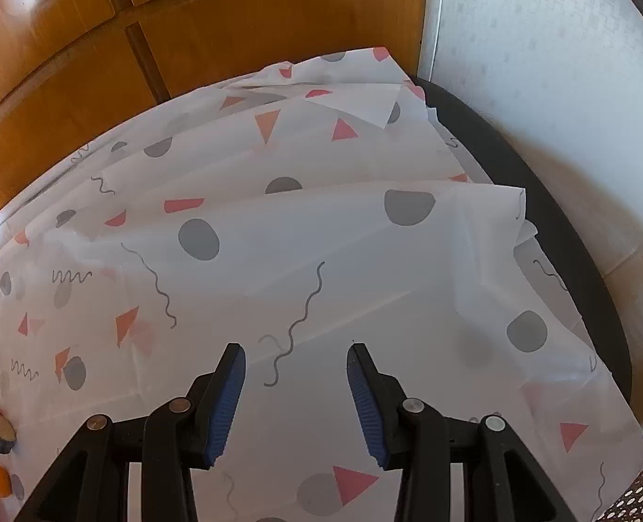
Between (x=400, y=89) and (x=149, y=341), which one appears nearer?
(x=149, y=341)

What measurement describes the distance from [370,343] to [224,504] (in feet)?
0.464

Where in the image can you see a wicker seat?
(629,508)

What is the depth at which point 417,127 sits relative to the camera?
26.5 centimetres

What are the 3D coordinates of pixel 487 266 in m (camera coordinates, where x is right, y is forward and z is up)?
(0.101, 0.154, -0.002)

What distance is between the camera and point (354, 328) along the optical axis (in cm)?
17.6

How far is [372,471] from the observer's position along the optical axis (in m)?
0.135

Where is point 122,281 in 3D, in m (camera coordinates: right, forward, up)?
(-0.167, 0.199, -0.015)

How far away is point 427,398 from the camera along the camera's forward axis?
0.507 feet

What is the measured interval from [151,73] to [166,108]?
55 millimetres

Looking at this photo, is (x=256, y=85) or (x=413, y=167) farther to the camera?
(x=256, y=85)

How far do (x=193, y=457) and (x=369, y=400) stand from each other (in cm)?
5.6

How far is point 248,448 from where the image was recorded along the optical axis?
5.63 inches

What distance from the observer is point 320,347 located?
17.2 cm

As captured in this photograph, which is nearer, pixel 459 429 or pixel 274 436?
pixel 459 429

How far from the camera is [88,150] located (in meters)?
0.264

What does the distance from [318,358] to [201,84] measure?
0.344 meters

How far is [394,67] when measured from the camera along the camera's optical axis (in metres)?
0.239
